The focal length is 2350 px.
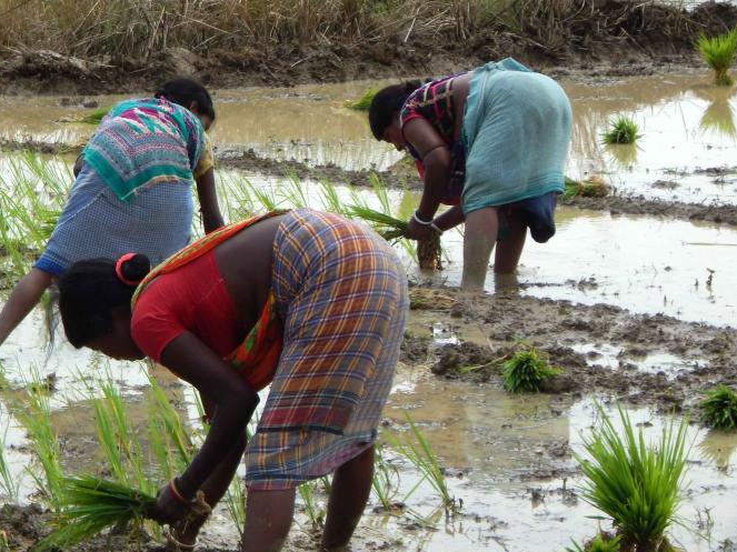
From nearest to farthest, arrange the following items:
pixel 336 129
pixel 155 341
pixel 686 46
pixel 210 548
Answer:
pixel 155 341 → pixel 210 548 → pixel 336 129 → pixel 686 46

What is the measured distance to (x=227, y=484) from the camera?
5521 mm

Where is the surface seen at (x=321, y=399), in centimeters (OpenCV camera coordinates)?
(-10, 27, 512)

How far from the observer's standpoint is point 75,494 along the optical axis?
17.7 feet

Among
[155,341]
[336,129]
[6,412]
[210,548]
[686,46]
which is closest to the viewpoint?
[155,341]

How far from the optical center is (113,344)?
515cm

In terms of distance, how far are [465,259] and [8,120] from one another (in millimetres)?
9464

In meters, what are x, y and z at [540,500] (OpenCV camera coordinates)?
(0.47, 0.62, 6.48)

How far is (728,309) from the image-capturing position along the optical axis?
9707 millimetres

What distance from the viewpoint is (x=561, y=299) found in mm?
10340

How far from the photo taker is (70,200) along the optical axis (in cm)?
837

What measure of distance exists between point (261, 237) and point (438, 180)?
17.0ft

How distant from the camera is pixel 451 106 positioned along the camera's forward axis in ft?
33.4

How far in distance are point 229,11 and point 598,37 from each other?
408 cm

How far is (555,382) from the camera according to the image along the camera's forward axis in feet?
26.5

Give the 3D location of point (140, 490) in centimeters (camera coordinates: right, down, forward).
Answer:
(-55, 52, 564)

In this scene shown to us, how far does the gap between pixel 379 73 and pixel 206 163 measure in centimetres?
1465

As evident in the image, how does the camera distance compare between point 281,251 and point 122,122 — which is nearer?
point 281,251

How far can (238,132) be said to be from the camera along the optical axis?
1845 centimetres

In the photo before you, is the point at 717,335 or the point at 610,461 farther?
the point at 717,335

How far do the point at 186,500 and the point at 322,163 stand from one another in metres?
10.7

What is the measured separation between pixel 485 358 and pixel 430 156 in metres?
1.71
